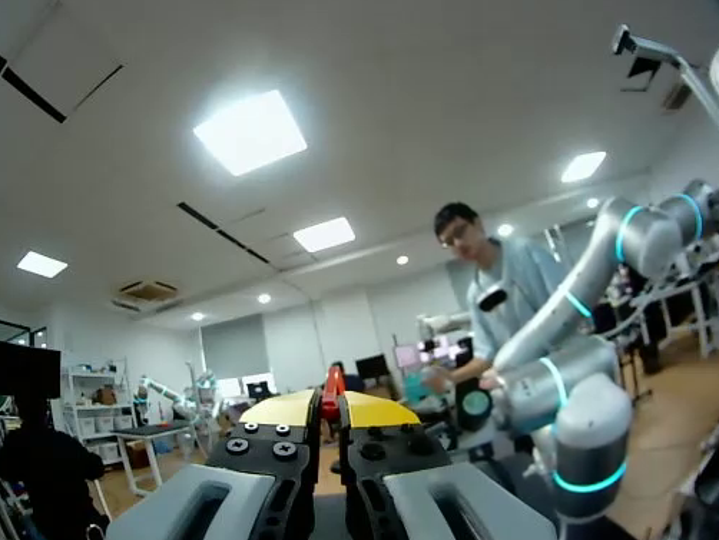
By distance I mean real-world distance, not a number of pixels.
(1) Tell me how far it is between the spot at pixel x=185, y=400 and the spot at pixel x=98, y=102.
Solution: About 2.55 m
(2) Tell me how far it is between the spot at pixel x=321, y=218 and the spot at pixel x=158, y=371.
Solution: About 4.20 m
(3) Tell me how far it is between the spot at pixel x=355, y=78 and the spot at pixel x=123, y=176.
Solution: About 1.74 m
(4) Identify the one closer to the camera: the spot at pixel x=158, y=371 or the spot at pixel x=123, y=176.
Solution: The spot at pixel x=123, y=176
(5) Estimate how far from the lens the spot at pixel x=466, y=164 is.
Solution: About 2.81 m
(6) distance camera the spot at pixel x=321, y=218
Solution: About 3.11 m
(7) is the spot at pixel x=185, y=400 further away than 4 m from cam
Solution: No
